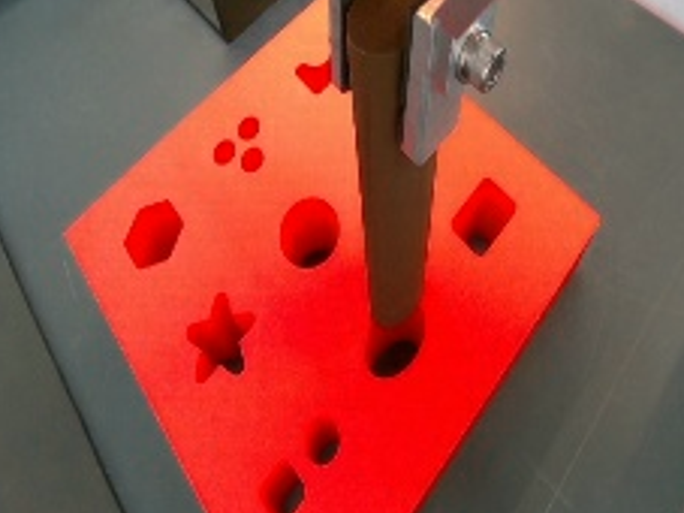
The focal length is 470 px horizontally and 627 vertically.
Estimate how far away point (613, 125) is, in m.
0.350
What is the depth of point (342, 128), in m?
0.305
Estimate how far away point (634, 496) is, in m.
0.251
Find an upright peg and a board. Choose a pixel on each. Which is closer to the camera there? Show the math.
Upright peg: pixel (387, 182), depth ≈ 15.8 cm
Board: pixel (167, 303), depth ≈ 26.3 cm
Compare the depths: 15.8 < 26.3
Closer to the camera: upright peg
